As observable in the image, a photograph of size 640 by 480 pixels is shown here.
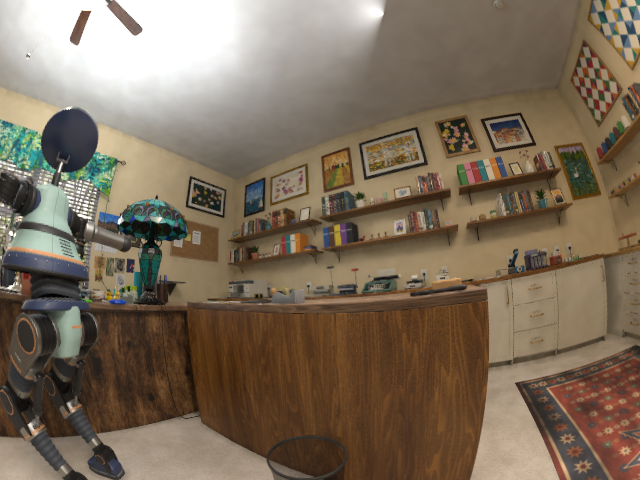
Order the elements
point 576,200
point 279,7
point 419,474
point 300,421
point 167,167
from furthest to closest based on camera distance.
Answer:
1. point 167,167
2. point 576,200
3. point 279,7
4. point 300,421
5. point 419,474

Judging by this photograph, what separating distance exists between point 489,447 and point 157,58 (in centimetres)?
379.1

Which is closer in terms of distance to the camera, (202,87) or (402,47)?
(402,47)

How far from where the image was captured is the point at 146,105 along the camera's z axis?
2.11 metres

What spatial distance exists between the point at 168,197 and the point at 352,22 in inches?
129.78

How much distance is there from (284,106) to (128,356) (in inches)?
115.84

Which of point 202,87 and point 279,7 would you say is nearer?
point 279,7

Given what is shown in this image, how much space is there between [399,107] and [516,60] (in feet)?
5.64

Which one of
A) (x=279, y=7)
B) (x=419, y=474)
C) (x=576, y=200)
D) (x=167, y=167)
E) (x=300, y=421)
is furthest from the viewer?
(x=167, y=167)

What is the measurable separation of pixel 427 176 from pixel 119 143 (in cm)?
407.0

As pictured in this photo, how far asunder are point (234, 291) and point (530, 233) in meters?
3.90

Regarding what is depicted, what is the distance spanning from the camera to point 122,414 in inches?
30.63

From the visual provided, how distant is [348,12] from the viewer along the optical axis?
4.644 feet

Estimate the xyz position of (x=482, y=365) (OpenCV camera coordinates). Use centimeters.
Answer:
(45.9, 35.5, 50.8)

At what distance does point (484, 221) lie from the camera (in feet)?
6.59

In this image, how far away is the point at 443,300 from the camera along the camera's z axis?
1.992 feet

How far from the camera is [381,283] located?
7.663 feet

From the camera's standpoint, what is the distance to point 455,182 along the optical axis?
243.2 centimetres

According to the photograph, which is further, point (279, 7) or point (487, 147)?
point (487, 147)

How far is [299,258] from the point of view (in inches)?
132.53

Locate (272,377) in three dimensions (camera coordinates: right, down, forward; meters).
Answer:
(-0.193, 0.560, 0.859)

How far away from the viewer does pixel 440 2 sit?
116.9 cm

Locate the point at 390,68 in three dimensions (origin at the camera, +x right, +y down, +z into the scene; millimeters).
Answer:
(762, -1854, 2070)
